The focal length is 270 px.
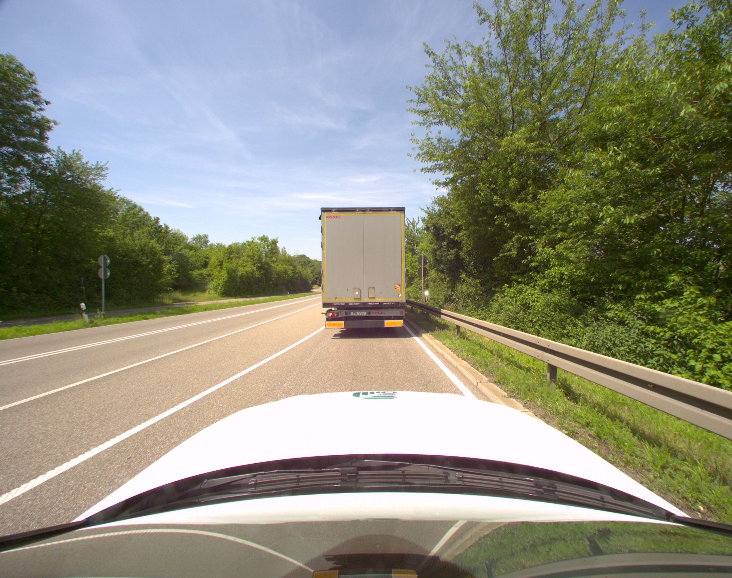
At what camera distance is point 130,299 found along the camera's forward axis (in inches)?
953

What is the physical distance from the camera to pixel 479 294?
40.6 ft

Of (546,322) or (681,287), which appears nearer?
(681,287)

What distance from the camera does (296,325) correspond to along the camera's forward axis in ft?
37.4

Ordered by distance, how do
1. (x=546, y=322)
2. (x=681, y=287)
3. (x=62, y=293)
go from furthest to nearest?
(x=62, y=293) > (x=546, y=322) > (x=681, y=287)

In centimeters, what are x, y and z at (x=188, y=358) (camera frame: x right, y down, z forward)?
(-412, 158, 618)

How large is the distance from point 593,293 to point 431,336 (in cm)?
403

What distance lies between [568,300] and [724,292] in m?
2.41

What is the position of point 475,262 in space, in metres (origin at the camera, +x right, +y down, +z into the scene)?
(5.30, -1.24, 13.87)

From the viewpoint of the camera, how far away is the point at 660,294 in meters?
4.79

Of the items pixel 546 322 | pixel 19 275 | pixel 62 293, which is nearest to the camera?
pixel 546 322

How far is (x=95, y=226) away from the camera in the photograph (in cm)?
1884

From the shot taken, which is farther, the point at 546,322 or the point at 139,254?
the point at 139,254

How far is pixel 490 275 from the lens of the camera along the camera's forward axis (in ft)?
42.6

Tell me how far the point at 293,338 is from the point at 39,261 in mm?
23374

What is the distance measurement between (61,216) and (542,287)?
26652 mm

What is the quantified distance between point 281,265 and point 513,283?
72.2 metres

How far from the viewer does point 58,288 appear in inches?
731

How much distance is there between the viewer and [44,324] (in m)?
12.7

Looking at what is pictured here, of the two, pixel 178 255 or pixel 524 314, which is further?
pixel 178 255

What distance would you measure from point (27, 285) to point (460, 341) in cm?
2488

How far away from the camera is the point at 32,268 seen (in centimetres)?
1912

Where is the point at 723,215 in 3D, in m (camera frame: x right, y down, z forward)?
(5.69, -1.14, 4.42)
